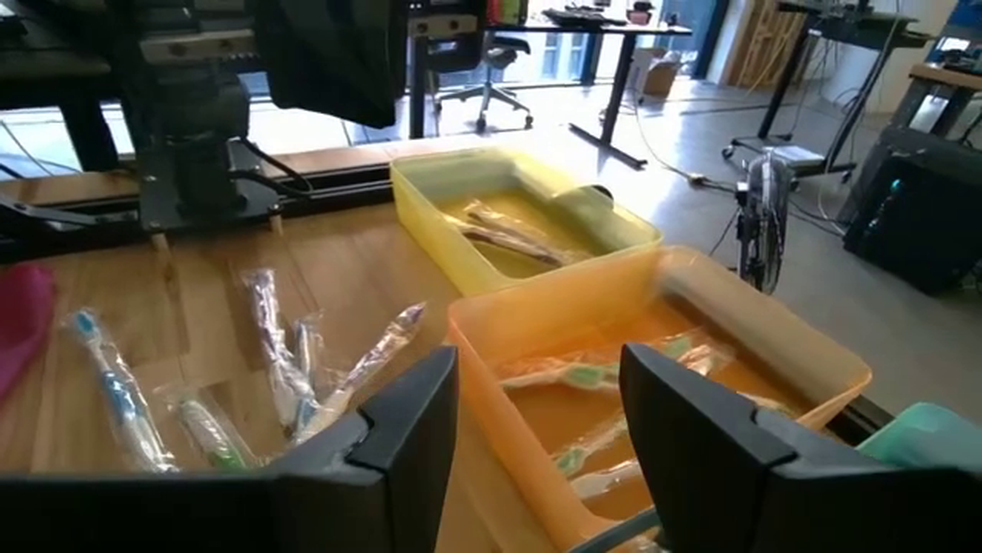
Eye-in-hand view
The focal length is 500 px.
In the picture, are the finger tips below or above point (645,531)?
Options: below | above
above
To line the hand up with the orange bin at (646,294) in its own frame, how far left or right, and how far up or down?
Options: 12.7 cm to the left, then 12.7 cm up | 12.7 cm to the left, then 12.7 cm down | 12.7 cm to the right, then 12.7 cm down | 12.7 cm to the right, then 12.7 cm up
12.7 cm to the right, then 12.7 cm down
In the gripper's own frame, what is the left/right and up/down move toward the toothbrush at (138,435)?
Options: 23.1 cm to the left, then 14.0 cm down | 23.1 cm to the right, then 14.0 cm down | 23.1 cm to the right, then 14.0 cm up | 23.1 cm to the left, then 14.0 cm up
23.1 cm to the left, then 14.0 cm down
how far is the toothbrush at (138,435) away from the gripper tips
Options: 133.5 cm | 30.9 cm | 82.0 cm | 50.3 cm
30.9 cm
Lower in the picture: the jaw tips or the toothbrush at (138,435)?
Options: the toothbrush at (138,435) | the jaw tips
the toothbrush at (138,435)
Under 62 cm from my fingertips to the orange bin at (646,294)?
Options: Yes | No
Yes
